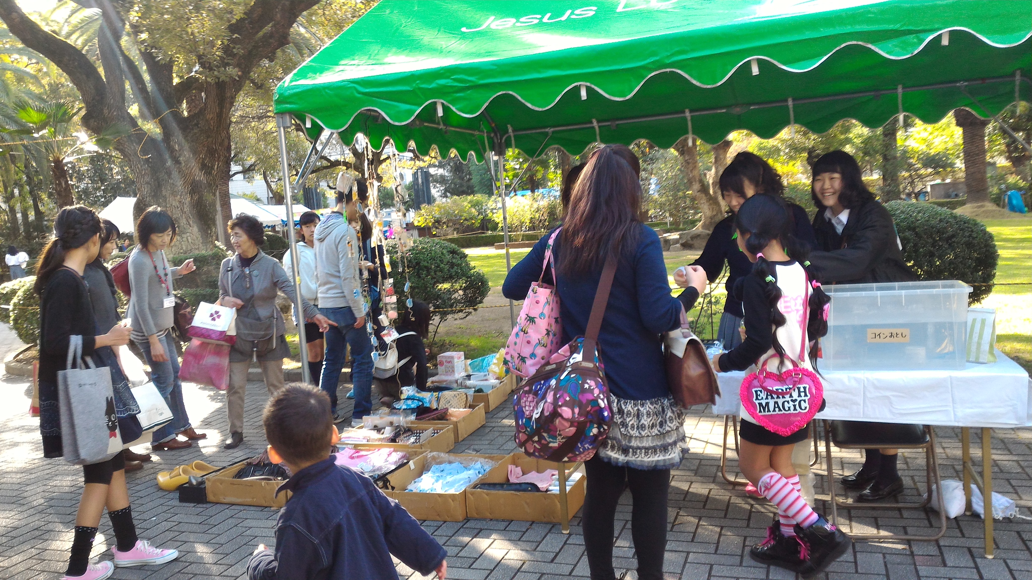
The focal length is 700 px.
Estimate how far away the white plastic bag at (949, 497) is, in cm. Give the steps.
Edge pixels: (949, 478), (949, 518)
Physical size ≈ 19.5 cm
Apparent size = 518 - 478 = 40 px
Depth = focal length * physical size / apparent size = 700 * 19.5 / 40 = 341.2 cm
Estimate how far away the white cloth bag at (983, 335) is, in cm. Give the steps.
Edge pixels: (981, 307), (981, 363)
Physical size ≈ 25.3 cm
Apparent size = 363 - 307 = 56 px
Depth = focal length * physical size / apparent size = 700 * 25.3 / 56 = 316.2 cm
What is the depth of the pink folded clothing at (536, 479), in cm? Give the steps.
Edge pixels: (507, 469), (557, 474)
Physical size ≈ 29.5 cm
Apparent size = sqrt((557 - 507)^2 + (474 - 469)^2) = 50 px
Depth = focal length * physical size / apparent size = 700 * 29.5 / 50 = 413.0 cm
